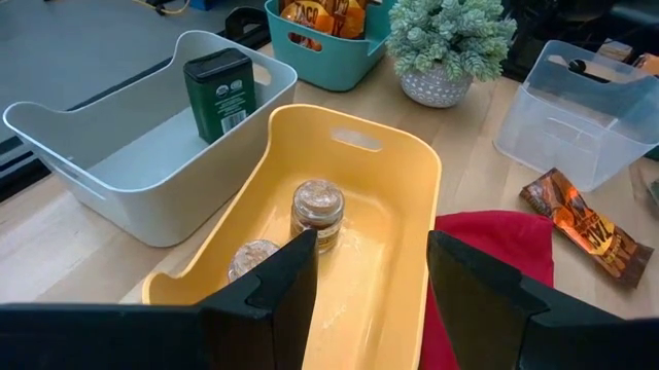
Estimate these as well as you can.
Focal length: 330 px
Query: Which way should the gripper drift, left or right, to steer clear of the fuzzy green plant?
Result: left
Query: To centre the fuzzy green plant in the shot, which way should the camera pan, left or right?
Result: right
